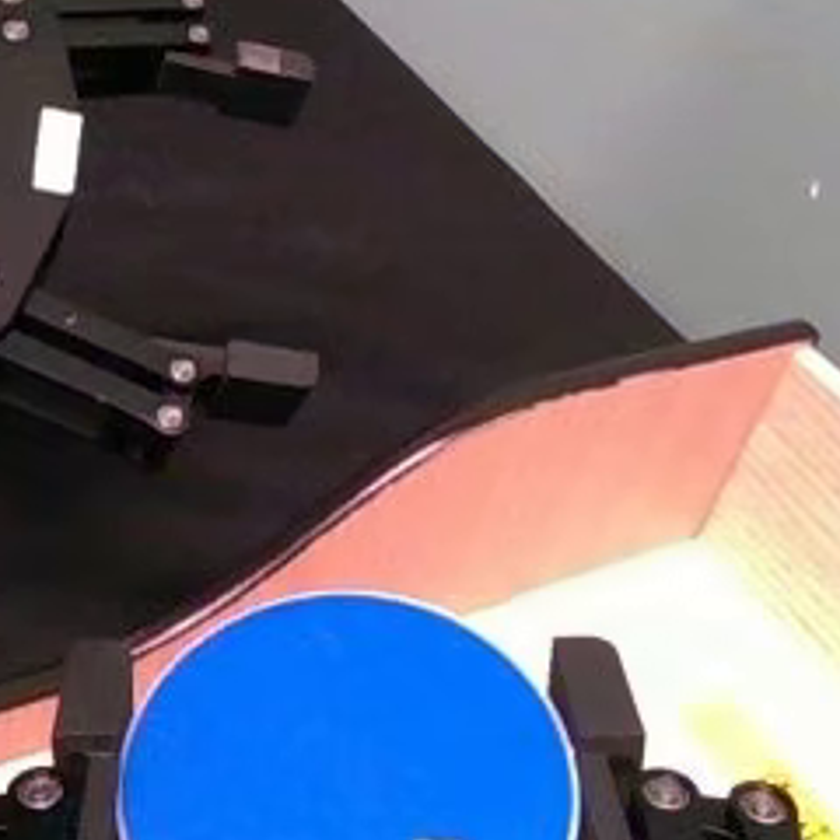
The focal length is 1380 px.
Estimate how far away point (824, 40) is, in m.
0.451
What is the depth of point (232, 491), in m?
0.401
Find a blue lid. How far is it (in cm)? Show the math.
Location: (344, 771)
Edges: (122, 790), (570, 776)
Size in the image = √((570 - 122)² + (790 - 776)²) = 448 px
Actual size ≈ 4.7 cm
Depth = focal length · actual size / size in the image = 1380 · 4.7 / 448 = 14.5 cm
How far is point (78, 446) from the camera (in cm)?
40.4
